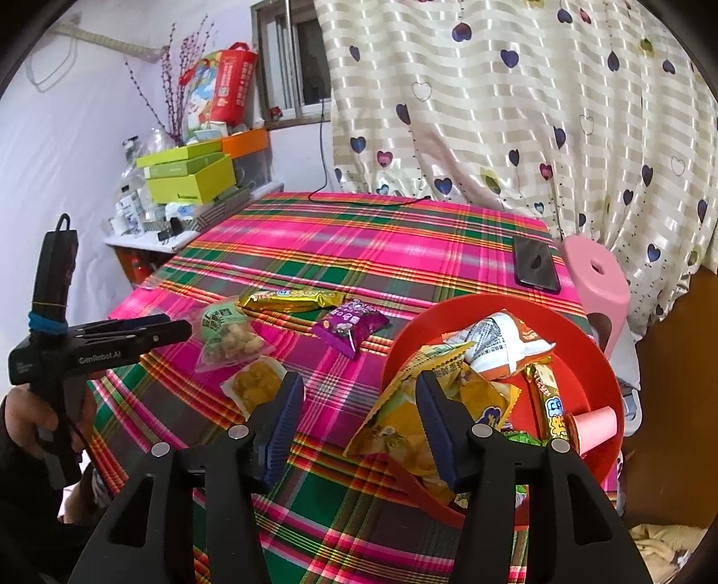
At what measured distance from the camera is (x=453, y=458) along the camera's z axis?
68 mm

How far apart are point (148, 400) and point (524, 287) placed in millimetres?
514

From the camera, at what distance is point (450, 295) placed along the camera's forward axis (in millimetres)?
344

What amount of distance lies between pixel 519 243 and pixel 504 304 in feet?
0.82

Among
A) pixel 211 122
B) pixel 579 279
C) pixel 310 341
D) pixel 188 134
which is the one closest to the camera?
pixel 310 341

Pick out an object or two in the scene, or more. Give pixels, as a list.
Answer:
- red bowl (597,360)

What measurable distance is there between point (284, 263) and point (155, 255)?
965 mm

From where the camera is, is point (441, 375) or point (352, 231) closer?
point (441, 375)

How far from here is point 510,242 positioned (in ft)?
1.48

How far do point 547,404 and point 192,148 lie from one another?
2.843 ft

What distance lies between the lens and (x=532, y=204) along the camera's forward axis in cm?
59.8

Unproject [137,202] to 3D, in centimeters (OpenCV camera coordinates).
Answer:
(-71.6, -33.4, 63.6)

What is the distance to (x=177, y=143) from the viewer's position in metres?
0.77

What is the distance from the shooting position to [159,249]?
59.3cm

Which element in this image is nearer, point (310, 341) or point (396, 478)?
point (396, 478)

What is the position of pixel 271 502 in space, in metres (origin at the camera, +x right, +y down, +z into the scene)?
(-0.068, 0.154, 0.168)

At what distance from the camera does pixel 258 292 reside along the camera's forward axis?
34.2 centimetres

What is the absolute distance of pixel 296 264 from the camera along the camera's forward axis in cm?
42.6
